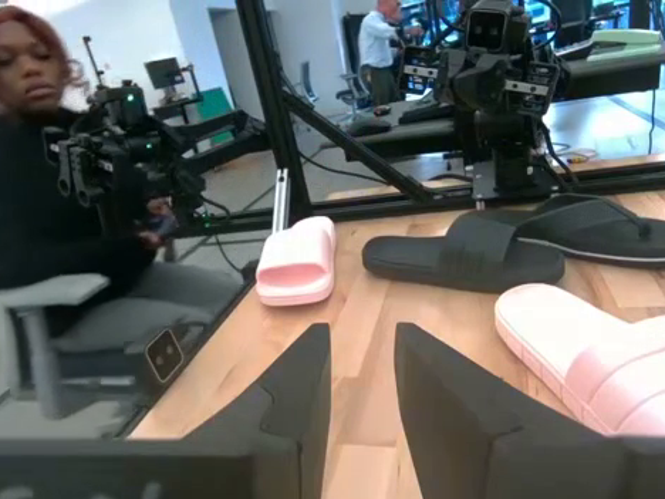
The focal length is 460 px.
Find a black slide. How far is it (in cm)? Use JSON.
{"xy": [475, 260], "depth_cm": 50.0}
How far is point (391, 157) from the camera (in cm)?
115.5
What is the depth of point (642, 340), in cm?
29.5
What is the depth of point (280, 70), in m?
0.738
